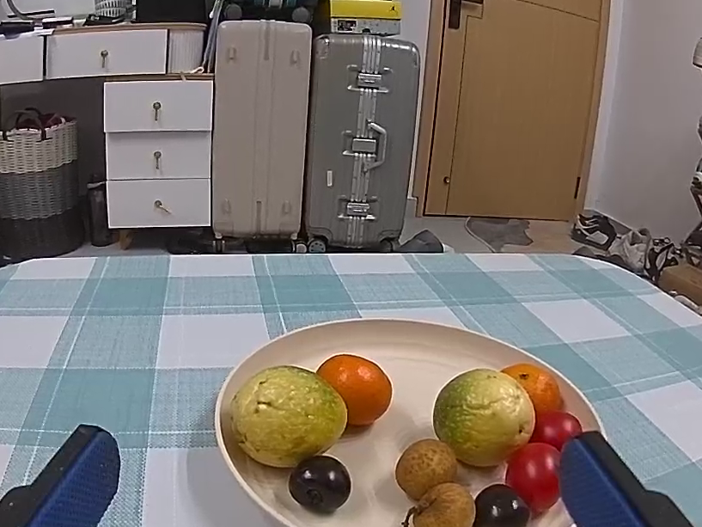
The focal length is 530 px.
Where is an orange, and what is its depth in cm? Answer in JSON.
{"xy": [354, 376], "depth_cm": 31.1}
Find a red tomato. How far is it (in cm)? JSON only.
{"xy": [531, 469], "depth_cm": 24.8}
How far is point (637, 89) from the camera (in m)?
2.295
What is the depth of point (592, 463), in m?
0.089
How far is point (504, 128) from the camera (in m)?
2.448
